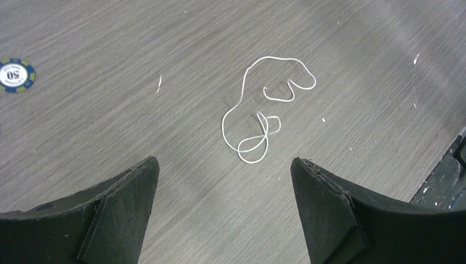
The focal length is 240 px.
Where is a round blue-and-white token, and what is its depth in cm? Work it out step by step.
Location: (17, 75)
Endpoints: (17, 58), (17, 92)
Size in the image = 92 - 58 = 34 px
Real size ≈ 4.0 cm
Distance from the camera = focal length · real size / size in the image = 240 · 4.0 / 34 = 28.2 cm
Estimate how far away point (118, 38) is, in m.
0.303
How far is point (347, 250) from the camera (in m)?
0.082
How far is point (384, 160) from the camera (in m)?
0.372
